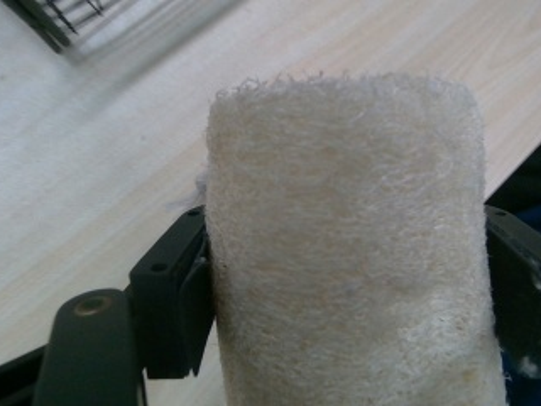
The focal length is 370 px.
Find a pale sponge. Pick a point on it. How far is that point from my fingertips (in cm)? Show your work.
Where the fingertips would meet: pixel (339, 227), depth ≈ 11.4 cm
Pale sponge: pixel (345, 156), depth ≈ 6.4 cm
Ahead = object depth − fingertip depth = 6.4 − 11.4 = -5.0 cm
Right of the fingertips ≈ -0.3 cm
Down from the fingertips ≈ -1.6 cm
Straight-line distance = √(ahead² + right² + down²) = √((-5.0)² + (-0.3)² + (-1.6)²) = 5.3 cm
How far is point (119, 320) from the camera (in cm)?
6.2
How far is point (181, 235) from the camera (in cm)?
8.0
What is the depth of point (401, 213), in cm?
6.6
